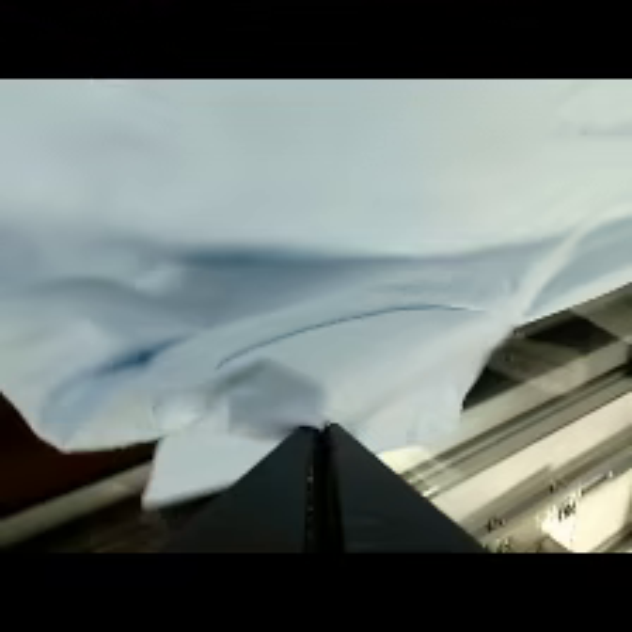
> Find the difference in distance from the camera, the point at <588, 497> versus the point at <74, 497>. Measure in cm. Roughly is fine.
22cm
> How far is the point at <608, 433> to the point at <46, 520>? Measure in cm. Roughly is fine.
41cm
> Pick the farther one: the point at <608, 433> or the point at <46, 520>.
The point at <608, 433>
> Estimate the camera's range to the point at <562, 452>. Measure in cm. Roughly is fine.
48cm
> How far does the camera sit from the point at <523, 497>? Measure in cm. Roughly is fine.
47cm
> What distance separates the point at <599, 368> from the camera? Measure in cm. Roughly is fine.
49cm
